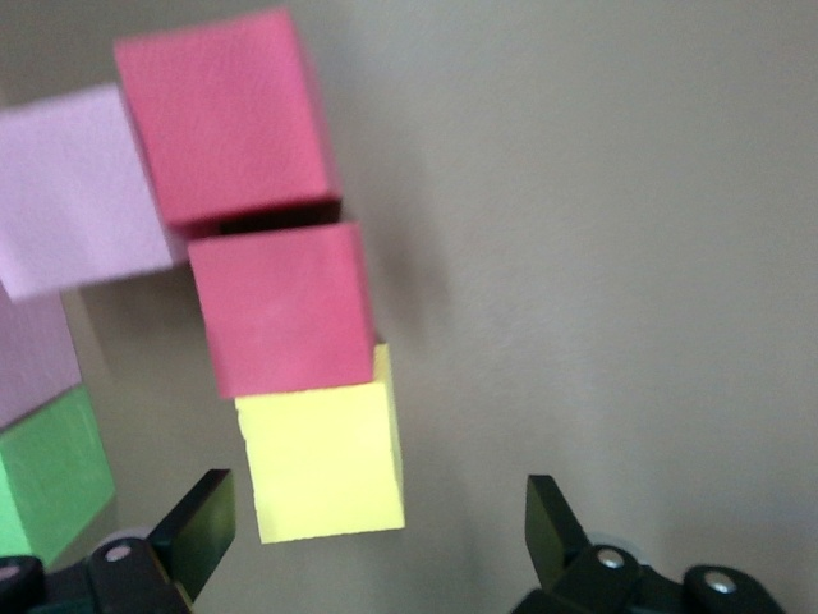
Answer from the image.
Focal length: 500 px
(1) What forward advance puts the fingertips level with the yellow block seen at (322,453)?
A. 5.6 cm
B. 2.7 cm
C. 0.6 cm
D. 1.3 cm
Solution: B. 2.7 cm
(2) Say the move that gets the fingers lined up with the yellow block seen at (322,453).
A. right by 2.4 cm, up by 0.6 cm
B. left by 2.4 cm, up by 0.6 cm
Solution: B. left by 2.4 cm, up by 0.6 cm
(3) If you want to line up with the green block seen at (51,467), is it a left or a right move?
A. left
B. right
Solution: A. left
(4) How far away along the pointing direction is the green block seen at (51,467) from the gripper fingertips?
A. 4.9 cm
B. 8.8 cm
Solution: A. 4.9 cm
